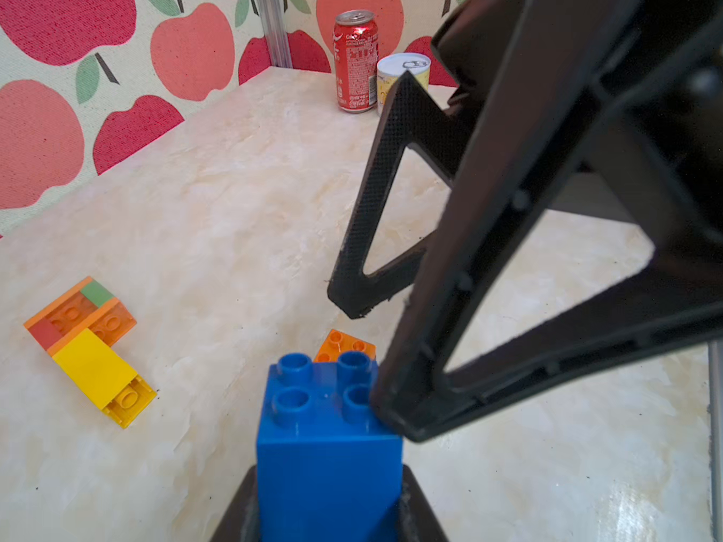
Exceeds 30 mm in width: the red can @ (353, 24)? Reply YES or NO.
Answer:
YES
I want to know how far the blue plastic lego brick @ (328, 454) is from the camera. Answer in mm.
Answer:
The distance from the camera to the blue plastic lego brick @ (328, 454) is 76 mm.
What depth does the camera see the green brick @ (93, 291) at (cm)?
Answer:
The camera is separated from the green brick @ (93, 291) by 33.0 cm.
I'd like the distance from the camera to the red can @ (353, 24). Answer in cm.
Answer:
From where the picture was taken, the red can @ (353, 24) is about 48.9 cm away.
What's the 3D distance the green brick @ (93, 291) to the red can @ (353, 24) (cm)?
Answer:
A straight line from the green brick @ (93, 291) to the red can @ (353, 24) would be 44.7 cm long.
